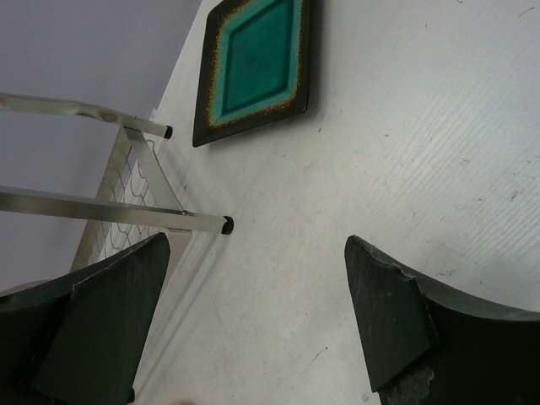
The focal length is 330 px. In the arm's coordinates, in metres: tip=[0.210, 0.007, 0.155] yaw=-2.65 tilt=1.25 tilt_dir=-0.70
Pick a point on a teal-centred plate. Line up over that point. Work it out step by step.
Teal-centred plate: at (253, 67)
Where the gripper would land: (408, 256)
Error right in the picture: about -0.171 m
Error up in the picture: about 0.232 m
Picture right, in the arm's axes = (cos(yaw), sin(yaw)) = (cos(-2.65), sin(-2.65)) = (-0.882, -0.472)
Picture up, in the arm's axes = (-sin(yaw), cos(yaw)) = (0.472, -0.882)
Move = error right * picture right + error up * picture up = -0.171 * (-0.882, -0.472) + 0.232 * (0.472, -0.882) = (0.260, -0.124) m
New position = tip + move = (0.210, 0.007) + (0.260, -0.124) = (0.470, -0.117) m
Length of the move = sqrt(0.260^2 + (-0.124)^2) = 0.288 m
Lined up already (within 0.02 m)? 0.288 >= 0.02, so no
